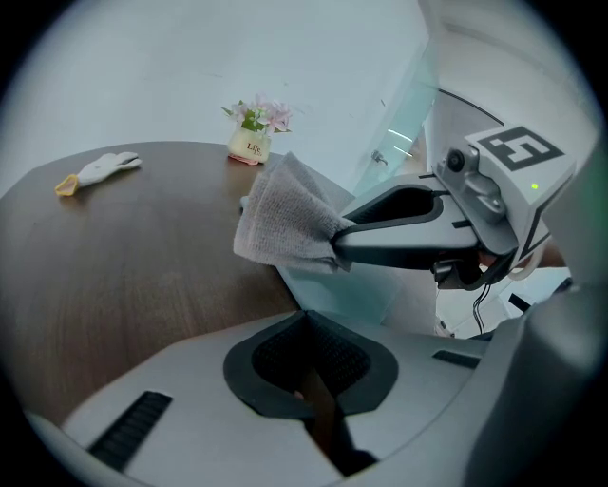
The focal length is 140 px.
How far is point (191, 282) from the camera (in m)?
0.099
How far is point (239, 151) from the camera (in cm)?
34.4
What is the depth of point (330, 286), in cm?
14.5
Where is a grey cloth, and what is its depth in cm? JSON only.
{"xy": [288, 225], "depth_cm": 9.2}
